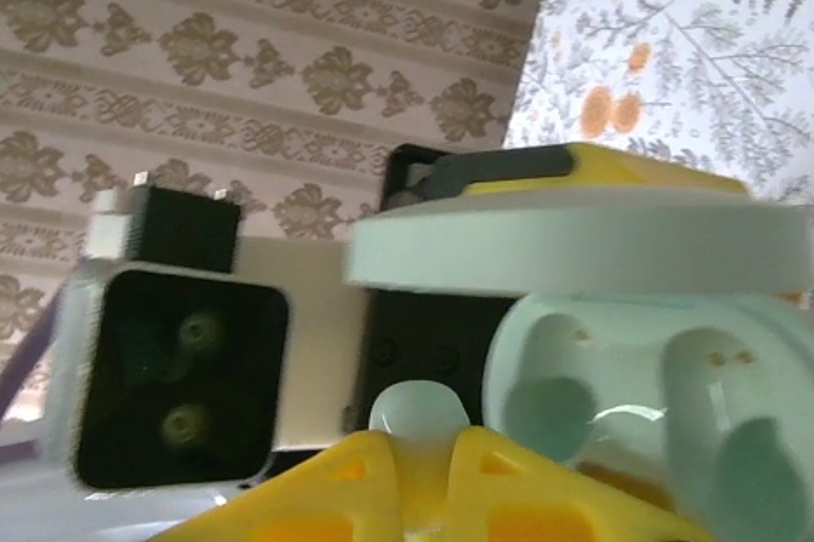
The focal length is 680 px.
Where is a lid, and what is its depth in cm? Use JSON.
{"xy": [583, 238], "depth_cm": 6.0}
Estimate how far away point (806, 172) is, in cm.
32.6
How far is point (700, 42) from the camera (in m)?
0.414
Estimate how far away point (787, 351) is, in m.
0.073
